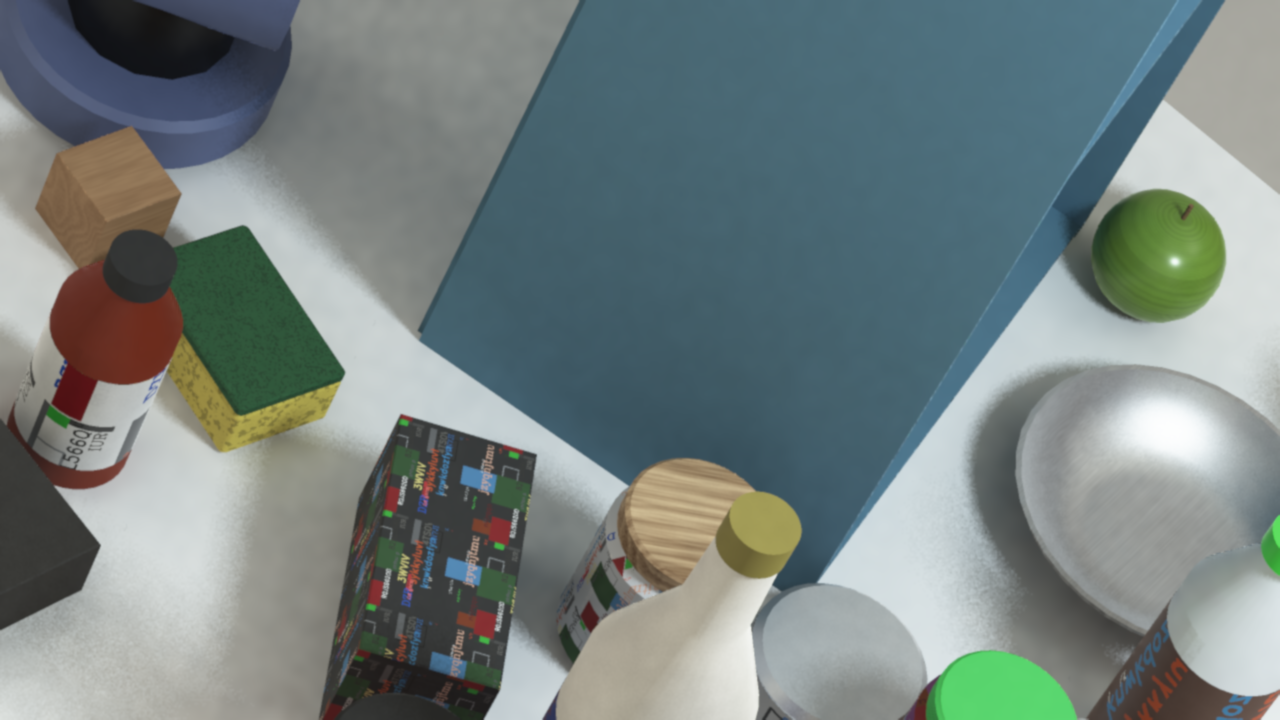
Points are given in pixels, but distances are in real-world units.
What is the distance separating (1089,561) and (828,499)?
17.8 centimetres

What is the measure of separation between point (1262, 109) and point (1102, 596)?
1390 millimetres

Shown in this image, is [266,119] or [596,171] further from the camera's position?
[266,119]

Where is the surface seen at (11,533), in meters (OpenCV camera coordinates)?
(-0.271, 0.075, 2.351)

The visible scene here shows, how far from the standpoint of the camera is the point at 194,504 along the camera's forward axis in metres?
2.439

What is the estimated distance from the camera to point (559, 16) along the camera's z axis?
8.821 ft

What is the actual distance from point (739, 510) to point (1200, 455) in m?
0.548

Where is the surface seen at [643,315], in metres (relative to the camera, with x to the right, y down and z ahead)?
(0.002, -0.020, 2.451)

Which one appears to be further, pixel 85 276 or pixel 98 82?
pixel 98 82

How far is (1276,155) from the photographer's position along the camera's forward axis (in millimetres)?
3887

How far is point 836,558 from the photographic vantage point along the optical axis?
8.336ft

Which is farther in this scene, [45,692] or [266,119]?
[266,119]

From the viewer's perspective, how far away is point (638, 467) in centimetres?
251.5

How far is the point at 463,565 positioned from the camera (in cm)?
238.0

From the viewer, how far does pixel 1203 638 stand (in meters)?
2.403

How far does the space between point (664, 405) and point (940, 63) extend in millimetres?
280

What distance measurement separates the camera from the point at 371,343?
2.527 metres

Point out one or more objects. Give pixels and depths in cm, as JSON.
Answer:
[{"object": "bottle", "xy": [100, 363], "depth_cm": 235.1}, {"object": "box", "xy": [432, 571], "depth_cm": 237.3}]
